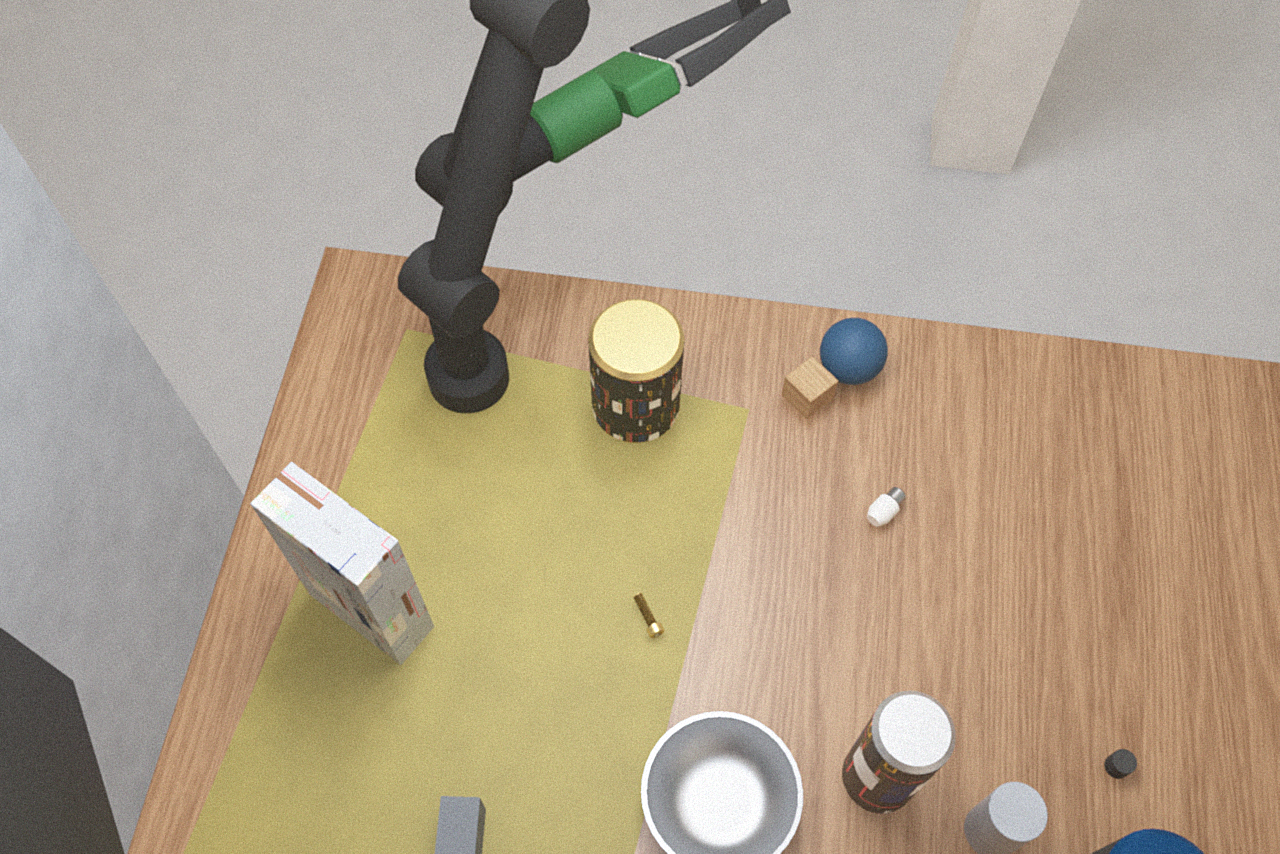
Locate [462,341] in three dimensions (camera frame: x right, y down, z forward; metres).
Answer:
(-0.138, -0.067, 0.957)

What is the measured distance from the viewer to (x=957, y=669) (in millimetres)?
931

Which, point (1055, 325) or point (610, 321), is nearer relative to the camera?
point (610, 321)

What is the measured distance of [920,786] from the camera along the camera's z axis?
0.809 meters

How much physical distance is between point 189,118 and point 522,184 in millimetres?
591

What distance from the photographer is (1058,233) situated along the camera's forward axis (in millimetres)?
1989

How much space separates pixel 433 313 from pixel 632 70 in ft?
0.839

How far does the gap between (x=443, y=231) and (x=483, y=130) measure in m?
0.090

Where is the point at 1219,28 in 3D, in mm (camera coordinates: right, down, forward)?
(1042, -717, 2208)

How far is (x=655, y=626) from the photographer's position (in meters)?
0.931

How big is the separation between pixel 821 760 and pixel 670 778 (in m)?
0.112

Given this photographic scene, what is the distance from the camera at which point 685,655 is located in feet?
3.063

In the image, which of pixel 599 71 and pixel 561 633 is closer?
pixel 561 633

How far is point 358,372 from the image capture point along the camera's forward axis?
3.449 ft

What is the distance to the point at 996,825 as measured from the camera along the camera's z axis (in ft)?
2.652

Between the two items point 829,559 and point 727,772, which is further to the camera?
point 829,559

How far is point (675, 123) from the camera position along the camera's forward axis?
2.094 m

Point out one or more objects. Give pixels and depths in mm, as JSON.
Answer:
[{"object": "plug", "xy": [886, 507], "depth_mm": 973}, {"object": "cap", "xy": [1120, 763], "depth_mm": 880}]
